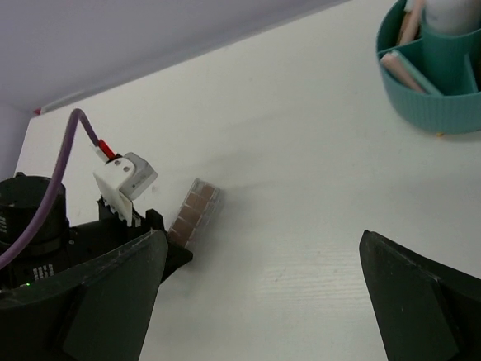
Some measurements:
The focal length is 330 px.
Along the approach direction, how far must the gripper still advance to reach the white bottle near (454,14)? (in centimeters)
19.5
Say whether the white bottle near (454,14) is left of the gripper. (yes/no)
No
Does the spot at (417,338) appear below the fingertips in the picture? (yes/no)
Yes
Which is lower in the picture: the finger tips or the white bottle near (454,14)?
The finger tips
